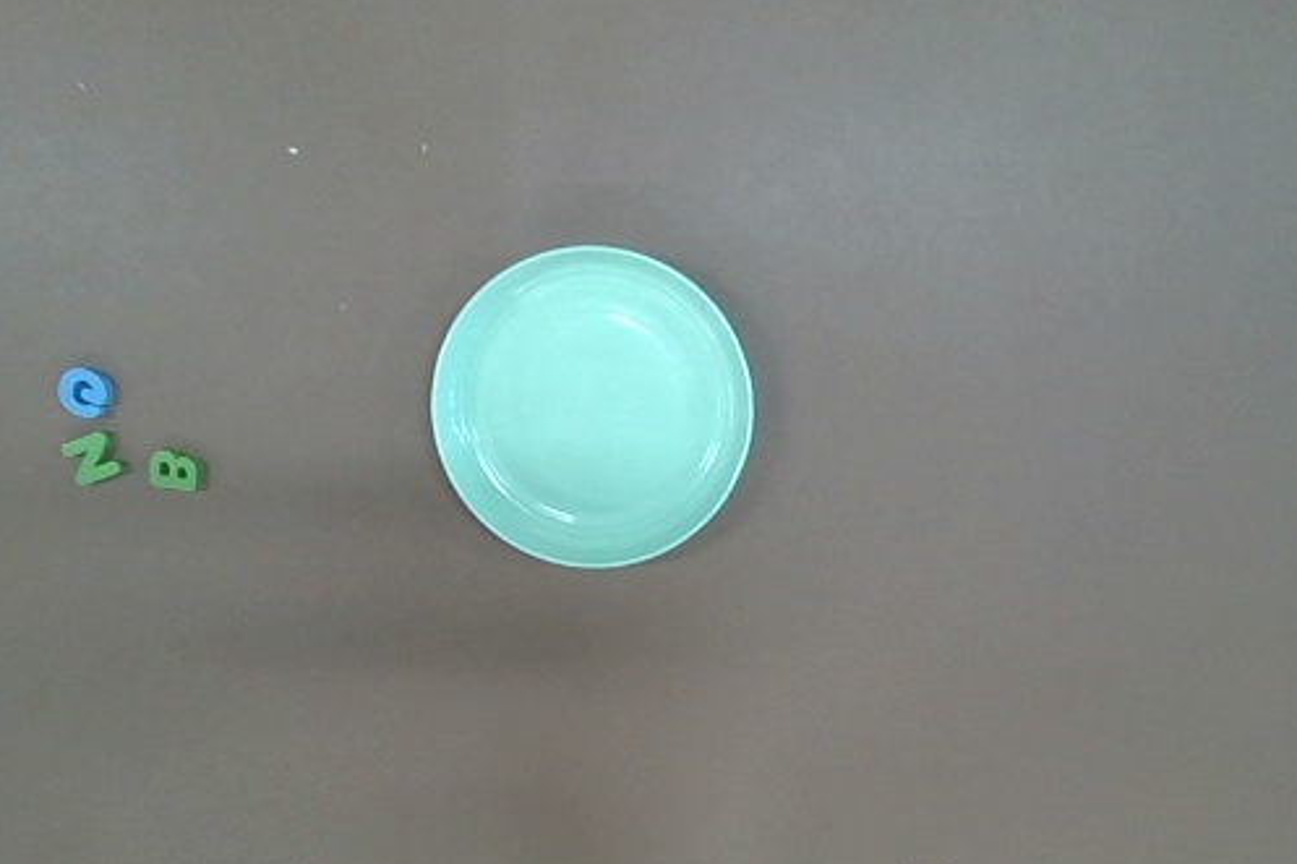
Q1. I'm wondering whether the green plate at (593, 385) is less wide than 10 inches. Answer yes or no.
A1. yes

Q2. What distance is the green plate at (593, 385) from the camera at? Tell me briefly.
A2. The range from the camera to the green plate at (593, 385) is 640 millimetres.

